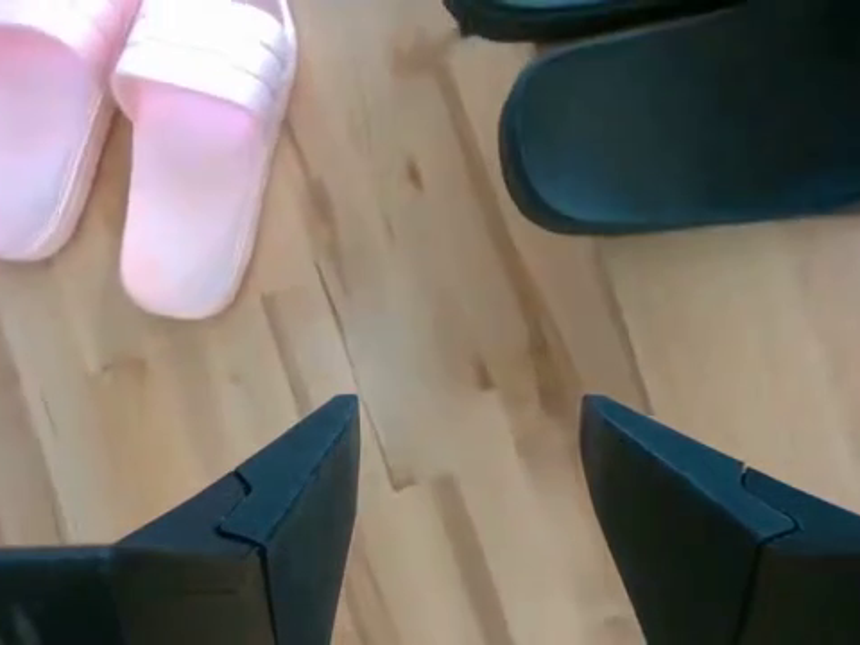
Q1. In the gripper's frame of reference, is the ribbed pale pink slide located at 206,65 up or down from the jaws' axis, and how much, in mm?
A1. up by 79 mm

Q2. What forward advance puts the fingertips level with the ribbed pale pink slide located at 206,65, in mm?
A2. 296 mm

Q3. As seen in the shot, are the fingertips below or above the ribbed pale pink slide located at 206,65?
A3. below

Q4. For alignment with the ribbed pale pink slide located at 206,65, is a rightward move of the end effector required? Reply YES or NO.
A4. NO

